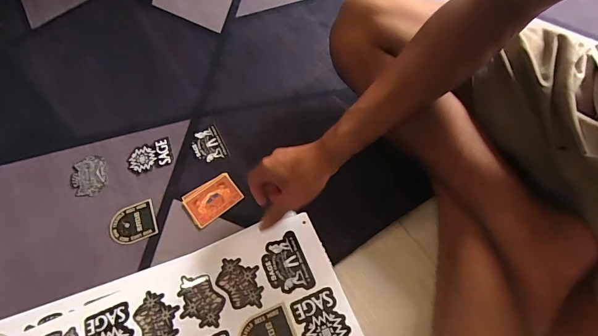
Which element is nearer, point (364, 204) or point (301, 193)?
point (301, 193)

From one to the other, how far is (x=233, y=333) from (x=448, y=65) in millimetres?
401

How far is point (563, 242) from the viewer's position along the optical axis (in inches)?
15.64

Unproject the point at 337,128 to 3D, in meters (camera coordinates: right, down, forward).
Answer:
(0.044, -0.045, 0.406)

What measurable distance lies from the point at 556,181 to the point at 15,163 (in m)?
0.809

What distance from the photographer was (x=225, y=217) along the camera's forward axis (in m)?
0.538

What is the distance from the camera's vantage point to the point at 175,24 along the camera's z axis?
0.728 m

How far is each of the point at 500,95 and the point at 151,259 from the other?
0.525m

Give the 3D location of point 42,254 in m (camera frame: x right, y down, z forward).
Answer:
(-0.381, 0.129, 0.525)

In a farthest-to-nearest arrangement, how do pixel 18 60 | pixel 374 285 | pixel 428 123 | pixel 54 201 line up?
pixel 18 60 > pixel 54 201 > pixel 374 285 > pixel 428 123

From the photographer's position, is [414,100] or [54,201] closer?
[414,100]

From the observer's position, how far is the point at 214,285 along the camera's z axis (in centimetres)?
46.0

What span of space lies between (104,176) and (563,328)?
2.132ft

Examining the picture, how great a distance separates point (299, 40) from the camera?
2.241ft

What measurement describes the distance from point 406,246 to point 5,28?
91.1 cm

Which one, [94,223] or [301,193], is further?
[94,223]

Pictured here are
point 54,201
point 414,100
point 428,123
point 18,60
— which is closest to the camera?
point 414,100

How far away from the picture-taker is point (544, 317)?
1.238ft

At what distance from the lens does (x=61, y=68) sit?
0.668 meters

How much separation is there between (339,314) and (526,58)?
1.270ft

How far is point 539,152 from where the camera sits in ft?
1.405

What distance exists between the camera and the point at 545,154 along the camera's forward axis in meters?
0.425

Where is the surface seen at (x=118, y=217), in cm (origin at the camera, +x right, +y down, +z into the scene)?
(-28.0, 7.7, 54.6)
